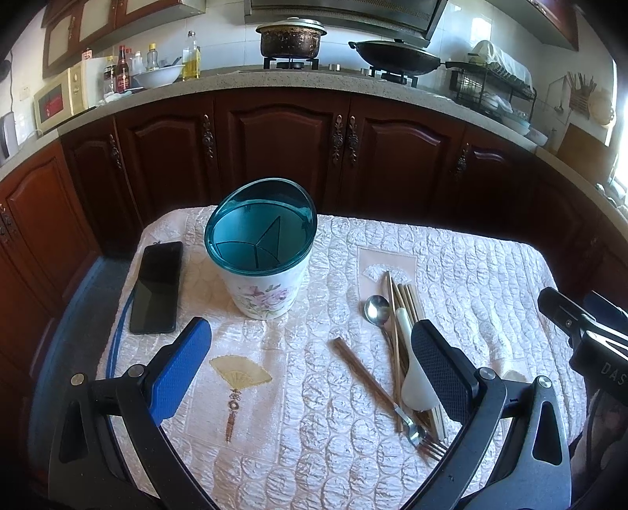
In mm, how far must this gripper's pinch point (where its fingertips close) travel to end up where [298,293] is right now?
215

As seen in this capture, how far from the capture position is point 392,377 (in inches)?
10.06

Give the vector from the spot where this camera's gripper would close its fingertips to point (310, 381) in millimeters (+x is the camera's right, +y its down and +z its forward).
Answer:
(0, 106, 117)

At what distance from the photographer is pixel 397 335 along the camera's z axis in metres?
0.290

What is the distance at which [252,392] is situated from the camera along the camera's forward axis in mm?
231

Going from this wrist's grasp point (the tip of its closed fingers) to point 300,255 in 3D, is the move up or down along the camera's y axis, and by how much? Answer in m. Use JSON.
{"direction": "up", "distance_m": 0.036}

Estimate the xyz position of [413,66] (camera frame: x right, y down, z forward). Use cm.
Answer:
(36.9, -68.4, 61.2)

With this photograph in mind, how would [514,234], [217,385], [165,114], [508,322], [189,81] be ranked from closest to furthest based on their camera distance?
[217,385]
[508,322]
[189,81]
[165,114]
[514,234]

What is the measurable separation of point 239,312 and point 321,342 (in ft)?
0.381

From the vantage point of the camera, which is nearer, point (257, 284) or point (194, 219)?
point (257, 284)

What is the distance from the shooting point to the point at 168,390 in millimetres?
65

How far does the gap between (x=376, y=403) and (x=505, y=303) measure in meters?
0.314

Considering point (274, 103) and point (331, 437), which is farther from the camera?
point (274, 103)

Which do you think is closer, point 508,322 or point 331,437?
point 331,437

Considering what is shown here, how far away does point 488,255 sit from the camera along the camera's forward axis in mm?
376

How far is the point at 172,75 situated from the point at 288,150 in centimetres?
51.2

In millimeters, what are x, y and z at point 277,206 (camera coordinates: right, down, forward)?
(-40, -62, 290)

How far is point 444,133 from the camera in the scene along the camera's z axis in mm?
618

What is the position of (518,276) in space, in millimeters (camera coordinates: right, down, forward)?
(425, 40, 358)

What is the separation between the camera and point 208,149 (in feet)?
2.179

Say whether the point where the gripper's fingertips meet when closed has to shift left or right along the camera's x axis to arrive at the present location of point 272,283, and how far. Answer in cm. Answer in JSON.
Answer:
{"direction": "left", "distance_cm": 3.7}

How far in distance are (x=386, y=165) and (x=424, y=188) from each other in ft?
0.560

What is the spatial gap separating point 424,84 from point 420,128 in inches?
25.42

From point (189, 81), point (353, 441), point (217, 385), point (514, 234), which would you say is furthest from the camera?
point (514, 234)

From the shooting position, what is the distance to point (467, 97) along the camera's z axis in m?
0.859

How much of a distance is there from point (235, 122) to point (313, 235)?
57.2 cm

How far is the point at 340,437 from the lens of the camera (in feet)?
0.653
